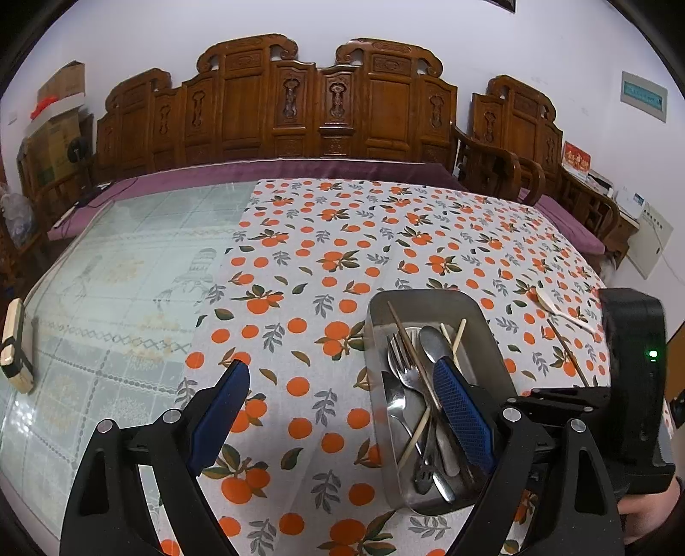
Check which of pixel [550, 342] and pixel [203, 474] is farther from the camera. Tell me briefly. Looks like pixel [550, 342].
how much further back is pixel [441, 155] compared to pixel [383, 370]
Tell me briefly. About 89.0 centimeters further away.
Give me the depth of pixel [413, 441]. Tell me briefly. 19.7 centimeters, roughly.
From the camera's point of view, is pixel [269, 230] or pixel [433, 160] farther away? Tell me briefly. Pixel [433, 160] lies farther out.
Between pixel [269, 230] and pixel [203, 474], what's the distance? Tell me briefly. It's about 37.6 centimeters.
